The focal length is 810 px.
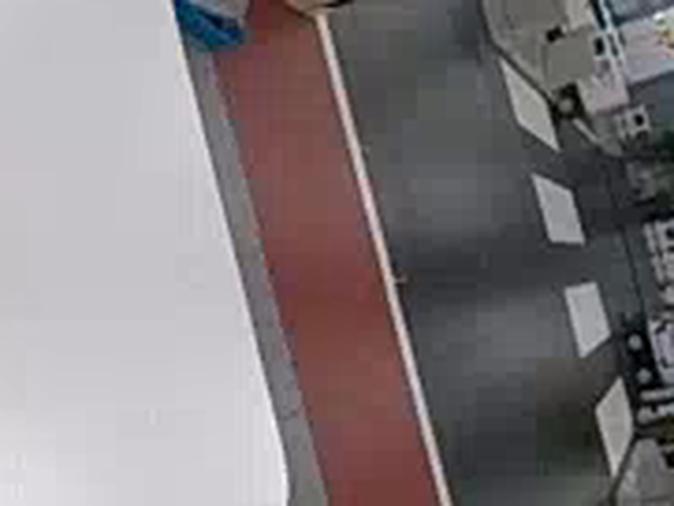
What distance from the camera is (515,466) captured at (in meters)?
3.894

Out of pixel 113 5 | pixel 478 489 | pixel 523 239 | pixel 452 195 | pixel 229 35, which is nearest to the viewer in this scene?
pixel 113 5

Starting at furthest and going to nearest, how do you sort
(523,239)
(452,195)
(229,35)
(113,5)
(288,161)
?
(523,239) → (452,195) → (288,161) → (229,35) → (113,5)

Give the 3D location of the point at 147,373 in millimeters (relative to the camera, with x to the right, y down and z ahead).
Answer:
(-82, 52, 337)

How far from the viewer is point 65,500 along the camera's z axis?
276 millimetres

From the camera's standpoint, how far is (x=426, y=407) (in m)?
3.034

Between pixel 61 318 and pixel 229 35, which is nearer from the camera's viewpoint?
pixel 61 318

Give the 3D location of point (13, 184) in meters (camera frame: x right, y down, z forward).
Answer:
(-0.123, -0.026, 0.298)

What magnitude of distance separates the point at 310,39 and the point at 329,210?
2.291ft

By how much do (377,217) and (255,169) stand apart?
0.915 meters

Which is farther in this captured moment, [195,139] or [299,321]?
[299,321]

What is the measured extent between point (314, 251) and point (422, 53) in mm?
2250

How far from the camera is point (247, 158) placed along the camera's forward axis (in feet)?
7.479

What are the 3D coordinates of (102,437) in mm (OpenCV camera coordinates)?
(-91, 71, 302)

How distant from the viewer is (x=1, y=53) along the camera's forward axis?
31.2 cm

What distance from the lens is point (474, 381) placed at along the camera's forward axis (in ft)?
12.110

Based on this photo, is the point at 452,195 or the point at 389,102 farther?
the point at 452,195

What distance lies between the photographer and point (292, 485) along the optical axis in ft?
6.512

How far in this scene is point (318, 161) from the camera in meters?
2.729

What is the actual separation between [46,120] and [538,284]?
5.418 meters

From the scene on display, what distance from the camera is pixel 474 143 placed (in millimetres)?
4979

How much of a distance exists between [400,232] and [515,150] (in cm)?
301.1

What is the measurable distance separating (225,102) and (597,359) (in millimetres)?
5482
